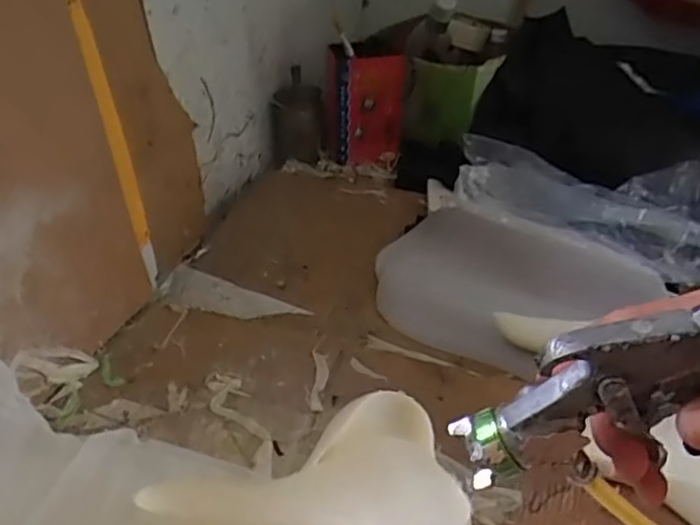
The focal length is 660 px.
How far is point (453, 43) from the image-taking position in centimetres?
118.0

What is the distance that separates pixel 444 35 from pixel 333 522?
0.906 metres

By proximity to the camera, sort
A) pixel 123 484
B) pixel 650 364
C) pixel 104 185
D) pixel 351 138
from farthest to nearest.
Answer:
pixel 351 138 → pixel 104 185 → pixel 123 484 → pixel 650 364

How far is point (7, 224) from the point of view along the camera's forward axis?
639 millimetres

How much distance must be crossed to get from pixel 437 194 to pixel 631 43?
49.7 centimetres

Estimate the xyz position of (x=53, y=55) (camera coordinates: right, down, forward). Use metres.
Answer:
(-0.294, -0.205, 0.647)

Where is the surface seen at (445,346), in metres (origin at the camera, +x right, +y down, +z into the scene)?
(0.118, 0.106, 0.824)

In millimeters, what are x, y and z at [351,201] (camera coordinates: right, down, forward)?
(0, -96, 1061)

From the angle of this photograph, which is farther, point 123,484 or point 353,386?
point 353,386

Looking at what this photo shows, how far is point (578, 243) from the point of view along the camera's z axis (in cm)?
89.2

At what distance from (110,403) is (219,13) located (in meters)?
0.551

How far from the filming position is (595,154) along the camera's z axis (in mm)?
1272

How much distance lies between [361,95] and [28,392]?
69.3 centimetres

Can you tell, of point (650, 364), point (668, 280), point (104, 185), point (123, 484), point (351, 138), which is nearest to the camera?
point (650, 364)

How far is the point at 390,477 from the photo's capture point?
0.537 meters

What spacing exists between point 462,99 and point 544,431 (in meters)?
0.962

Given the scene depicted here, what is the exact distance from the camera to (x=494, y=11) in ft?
5.306

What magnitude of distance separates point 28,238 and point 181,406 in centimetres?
24.6

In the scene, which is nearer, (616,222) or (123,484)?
(123,484)

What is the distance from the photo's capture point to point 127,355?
78.9cm

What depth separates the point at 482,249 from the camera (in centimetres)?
91.0

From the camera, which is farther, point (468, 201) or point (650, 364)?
point (468, 201)

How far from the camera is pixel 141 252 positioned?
2.710 ft
